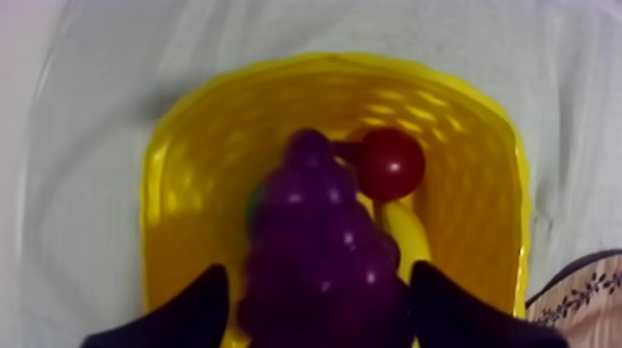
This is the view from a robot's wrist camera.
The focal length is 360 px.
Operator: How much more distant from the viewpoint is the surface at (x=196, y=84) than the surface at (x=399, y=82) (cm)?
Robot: 11.3 centimetres
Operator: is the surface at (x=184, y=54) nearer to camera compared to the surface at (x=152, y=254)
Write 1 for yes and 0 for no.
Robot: 0
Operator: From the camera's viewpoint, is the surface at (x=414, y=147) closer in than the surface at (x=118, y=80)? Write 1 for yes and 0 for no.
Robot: 1
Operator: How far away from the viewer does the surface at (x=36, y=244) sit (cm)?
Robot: 30.5 centimetres
